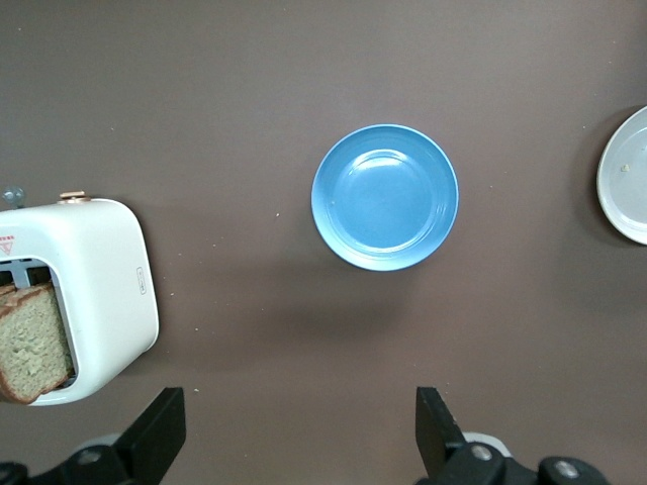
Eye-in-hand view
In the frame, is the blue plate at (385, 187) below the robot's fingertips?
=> no
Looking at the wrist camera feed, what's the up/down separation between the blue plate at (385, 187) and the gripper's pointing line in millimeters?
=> 111 mm up
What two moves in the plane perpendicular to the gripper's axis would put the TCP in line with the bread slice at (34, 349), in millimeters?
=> 291 mm to the left; 64 mm down
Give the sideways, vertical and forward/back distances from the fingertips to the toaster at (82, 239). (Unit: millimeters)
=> 261 mm to the left; 46 mm up; 270 mm forward
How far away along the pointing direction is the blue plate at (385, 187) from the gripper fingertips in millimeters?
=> approx. 392 mm
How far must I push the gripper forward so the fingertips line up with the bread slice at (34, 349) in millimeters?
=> approx. 230 mm
